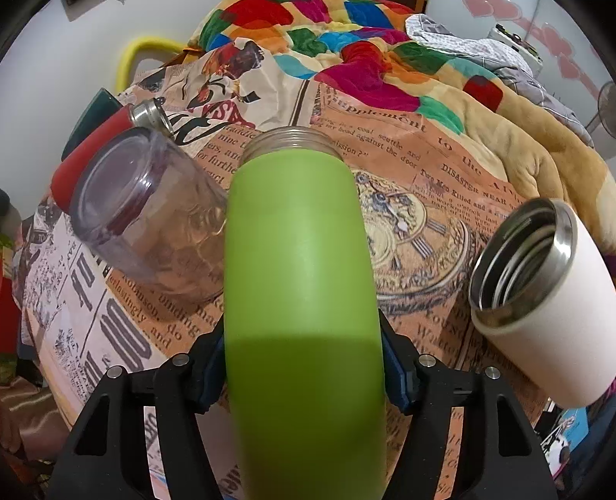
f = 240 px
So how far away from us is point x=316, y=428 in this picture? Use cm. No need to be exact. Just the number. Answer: 6
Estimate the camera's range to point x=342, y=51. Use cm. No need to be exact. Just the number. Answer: 38
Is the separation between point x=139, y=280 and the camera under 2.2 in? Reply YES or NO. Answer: NO
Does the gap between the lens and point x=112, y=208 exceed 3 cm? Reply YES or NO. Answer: YES
